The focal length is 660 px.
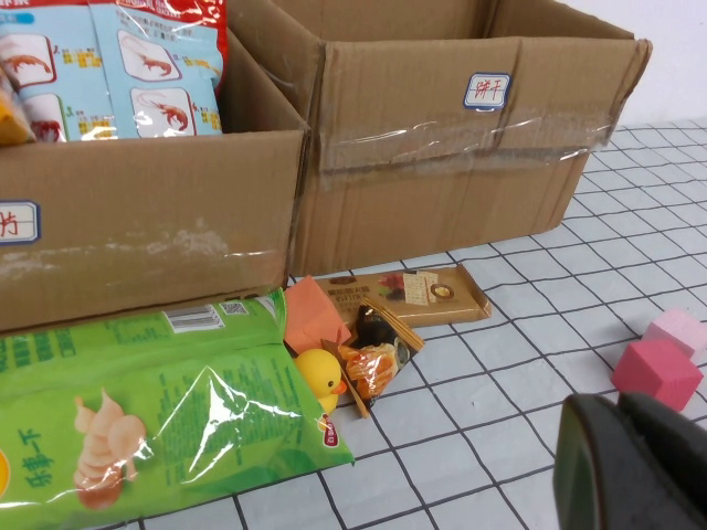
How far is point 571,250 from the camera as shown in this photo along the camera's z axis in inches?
24.18

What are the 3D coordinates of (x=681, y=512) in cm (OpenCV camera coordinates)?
(3.6, 2.6, 7.4)

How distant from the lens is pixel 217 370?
34.6cm

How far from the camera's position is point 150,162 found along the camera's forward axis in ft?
1.130

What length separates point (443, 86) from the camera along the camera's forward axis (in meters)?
0.451

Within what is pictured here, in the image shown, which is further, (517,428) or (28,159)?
(517,428)

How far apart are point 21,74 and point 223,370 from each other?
0.193m

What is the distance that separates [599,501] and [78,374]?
0.293m

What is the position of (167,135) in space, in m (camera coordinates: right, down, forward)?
(-0.105, -0.080, 0.386)

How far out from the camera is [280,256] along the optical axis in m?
0.423

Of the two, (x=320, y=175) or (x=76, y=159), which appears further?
(x=320, y=175)

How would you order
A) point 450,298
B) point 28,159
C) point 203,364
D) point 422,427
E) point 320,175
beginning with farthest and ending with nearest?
point 450,298, point 320,175, point 422,427, point 203,364, point 28,159

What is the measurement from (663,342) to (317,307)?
0.241 meters

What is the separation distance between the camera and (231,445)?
33.5cm

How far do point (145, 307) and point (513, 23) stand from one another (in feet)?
1.420

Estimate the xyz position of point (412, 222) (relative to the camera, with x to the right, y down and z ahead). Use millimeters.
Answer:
(50, -41, 530)

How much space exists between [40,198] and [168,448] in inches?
5.42

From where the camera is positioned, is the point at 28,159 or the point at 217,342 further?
the point at 217,342

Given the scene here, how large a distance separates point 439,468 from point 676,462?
0.316 m

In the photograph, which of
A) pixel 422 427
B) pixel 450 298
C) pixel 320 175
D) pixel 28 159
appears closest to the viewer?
pixel 28 159

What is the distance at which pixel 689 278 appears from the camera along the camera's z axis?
60.6cm

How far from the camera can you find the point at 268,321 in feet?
1.269

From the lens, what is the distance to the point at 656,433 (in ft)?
0.310
